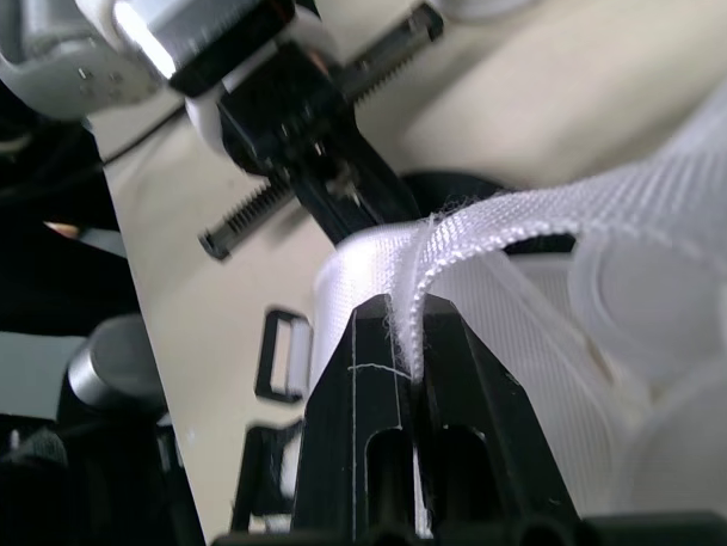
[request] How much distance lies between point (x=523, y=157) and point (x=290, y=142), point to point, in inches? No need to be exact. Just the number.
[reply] 4
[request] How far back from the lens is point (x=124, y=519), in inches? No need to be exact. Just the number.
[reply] 13
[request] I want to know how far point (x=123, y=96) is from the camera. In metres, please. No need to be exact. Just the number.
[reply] 0.23
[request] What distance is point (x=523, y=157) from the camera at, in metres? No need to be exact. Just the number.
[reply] 0.19
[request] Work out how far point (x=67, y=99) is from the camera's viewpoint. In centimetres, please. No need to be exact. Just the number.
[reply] 22
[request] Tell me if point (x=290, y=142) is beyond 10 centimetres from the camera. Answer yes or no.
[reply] yes
